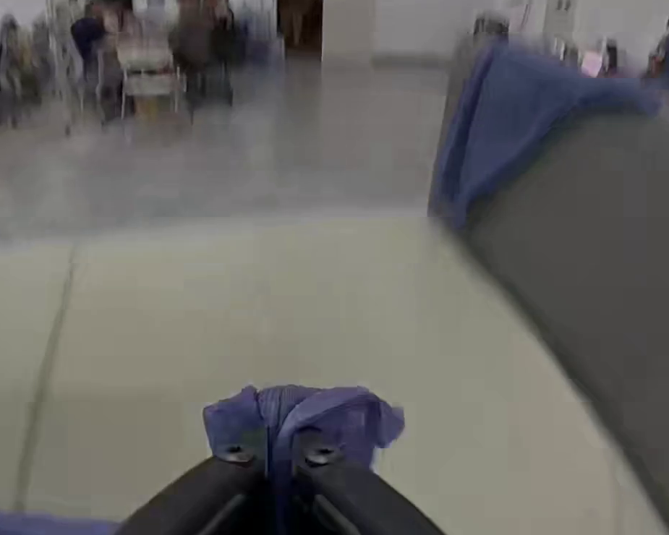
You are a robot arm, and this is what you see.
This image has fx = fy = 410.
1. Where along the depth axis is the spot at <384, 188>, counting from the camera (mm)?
The spot at <384, 188> sits about 2634 mm away.
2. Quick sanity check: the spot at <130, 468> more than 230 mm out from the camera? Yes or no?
Yes
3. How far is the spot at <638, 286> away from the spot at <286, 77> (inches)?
Somewhere around 208.1 in.
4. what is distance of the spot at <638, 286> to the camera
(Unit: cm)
The spot at <638, 286> sits about 52.3 cm away.
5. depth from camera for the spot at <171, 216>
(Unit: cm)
I'd estimate 212.3 cm.
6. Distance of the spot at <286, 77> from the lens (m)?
Depth: 5.040 m.
